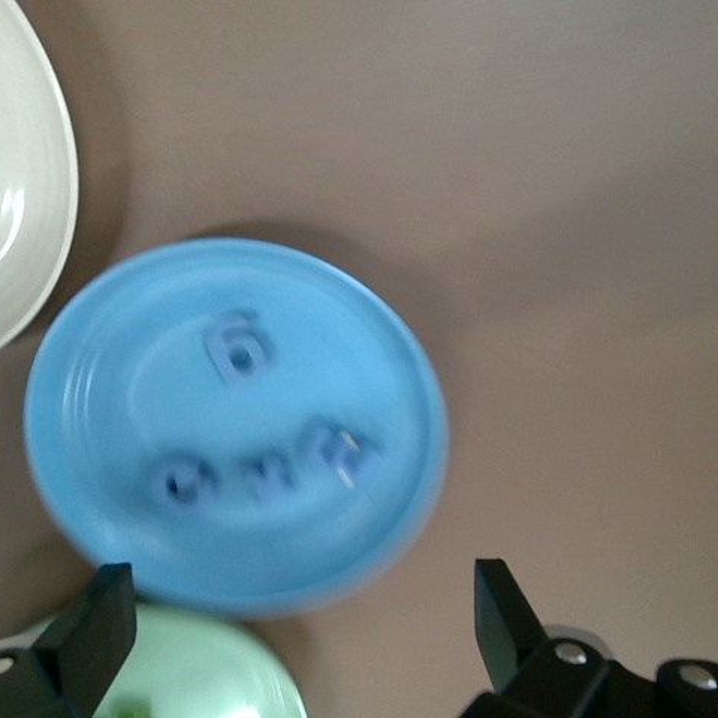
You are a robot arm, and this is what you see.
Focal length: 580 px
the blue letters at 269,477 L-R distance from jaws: 26 mm left
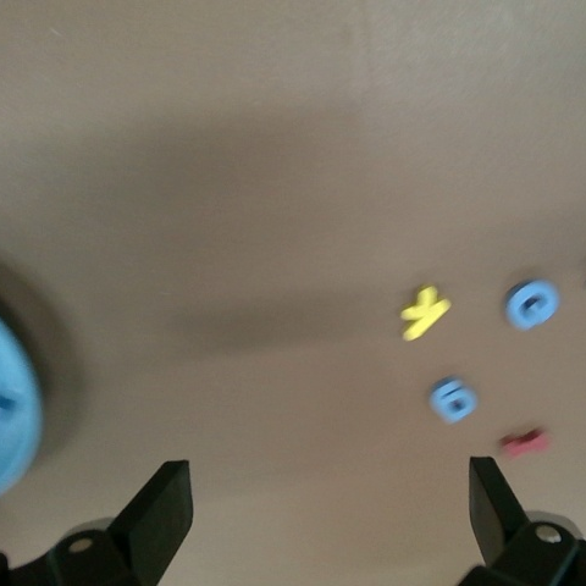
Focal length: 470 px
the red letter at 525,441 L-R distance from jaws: 138 mm right
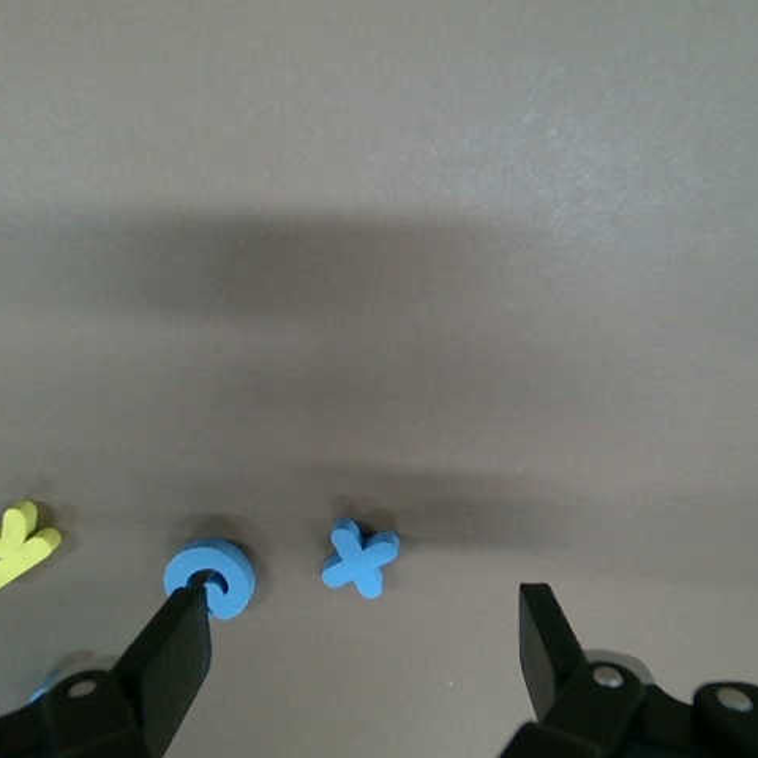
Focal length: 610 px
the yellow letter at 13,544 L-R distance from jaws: 130 mm left
